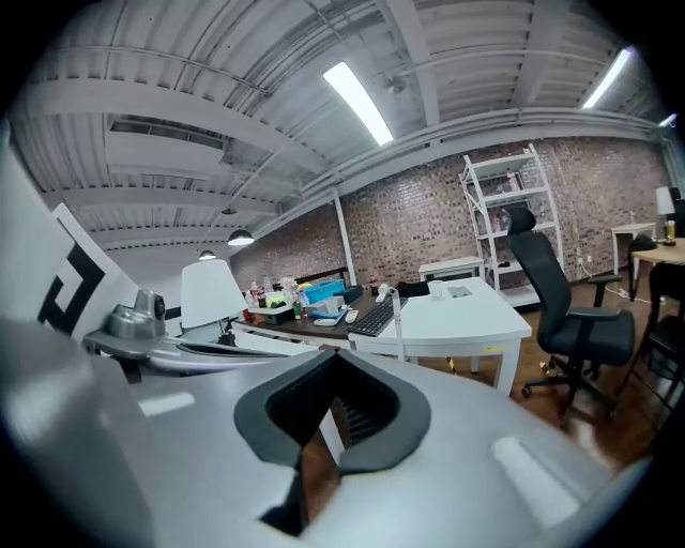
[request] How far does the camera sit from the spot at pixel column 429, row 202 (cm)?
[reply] 223.8 cm.
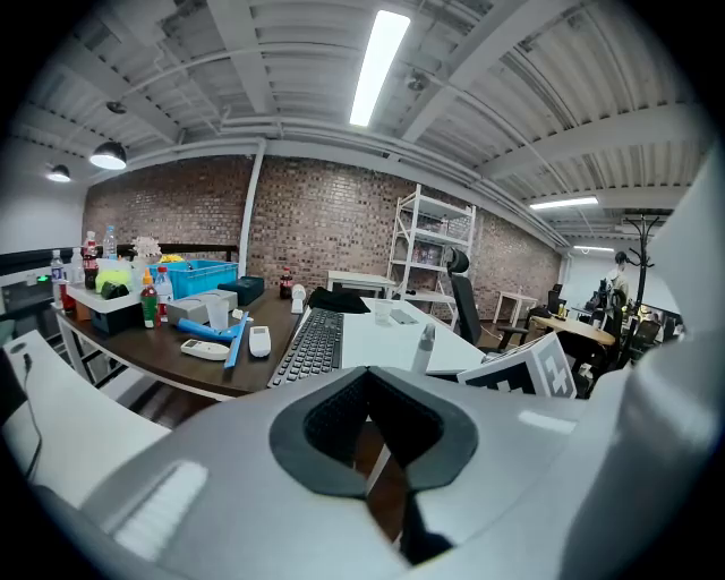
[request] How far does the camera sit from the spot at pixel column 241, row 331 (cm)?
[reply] 40.3 cm.
